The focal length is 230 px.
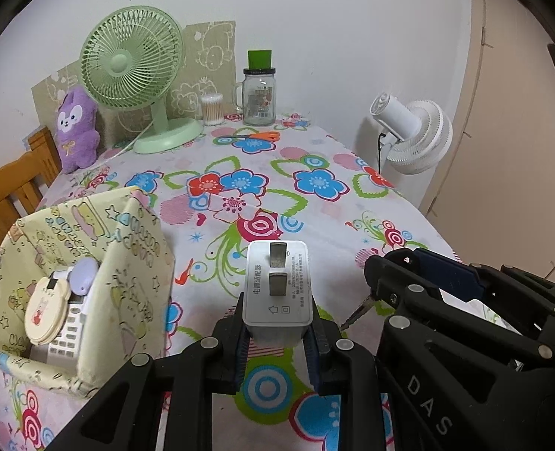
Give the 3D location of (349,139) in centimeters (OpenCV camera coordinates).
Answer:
(27.0, -32.6, 79.2)

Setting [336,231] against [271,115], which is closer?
[336,231]

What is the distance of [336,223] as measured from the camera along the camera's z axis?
0.271m

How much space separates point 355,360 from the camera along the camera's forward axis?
64mm

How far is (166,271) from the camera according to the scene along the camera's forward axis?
19.1 cm

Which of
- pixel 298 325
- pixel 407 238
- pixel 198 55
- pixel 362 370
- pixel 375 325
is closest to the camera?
pixel 362 370

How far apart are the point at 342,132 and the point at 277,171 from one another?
535mm

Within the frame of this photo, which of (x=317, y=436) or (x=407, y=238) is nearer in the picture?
(x=317, y=436)

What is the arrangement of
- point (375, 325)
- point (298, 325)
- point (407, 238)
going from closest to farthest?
point (298, 325) < point (375, 325) < point (407, 238)

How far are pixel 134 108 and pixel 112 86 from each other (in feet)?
0.237

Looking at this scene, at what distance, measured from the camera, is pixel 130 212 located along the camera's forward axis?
136 millimetres

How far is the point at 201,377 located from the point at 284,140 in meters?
0.451

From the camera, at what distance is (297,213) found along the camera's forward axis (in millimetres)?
281

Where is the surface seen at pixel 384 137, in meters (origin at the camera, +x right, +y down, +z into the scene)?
(0.343, -0.289, 0.644)

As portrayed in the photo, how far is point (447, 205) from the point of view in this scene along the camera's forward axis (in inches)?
39.97

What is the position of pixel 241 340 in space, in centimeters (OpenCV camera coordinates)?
(-1.4, 4.4, 8.0)

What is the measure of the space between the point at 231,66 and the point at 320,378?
66.3cm

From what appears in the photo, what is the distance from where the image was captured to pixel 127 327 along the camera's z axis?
0.102m

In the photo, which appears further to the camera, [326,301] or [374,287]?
[326,301]

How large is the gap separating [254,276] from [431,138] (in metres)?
0.704

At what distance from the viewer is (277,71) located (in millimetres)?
549

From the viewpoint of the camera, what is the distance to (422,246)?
24.9 cm

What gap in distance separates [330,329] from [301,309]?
17mm
